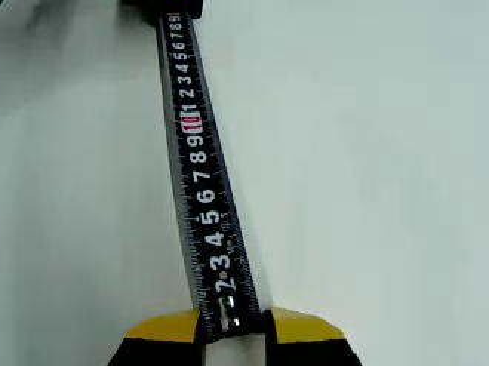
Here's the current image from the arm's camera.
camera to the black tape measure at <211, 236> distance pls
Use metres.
about 0.130 m
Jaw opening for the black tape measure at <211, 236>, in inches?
about 1.0 in
